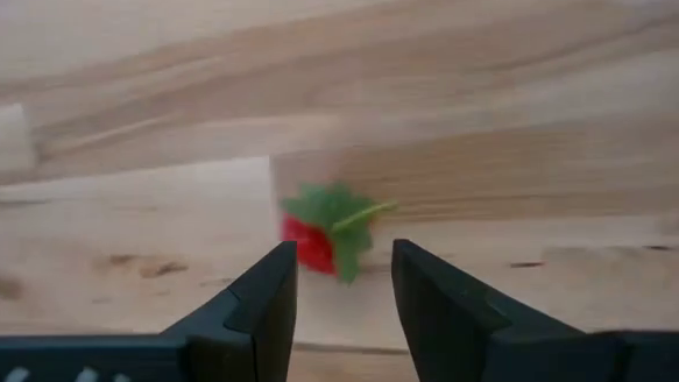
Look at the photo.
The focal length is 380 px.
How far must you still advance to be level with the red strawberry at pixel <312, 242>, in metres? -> 0.044 m
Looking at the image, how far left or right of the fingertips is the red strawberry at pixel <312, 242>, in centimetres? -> left 1.1 cm
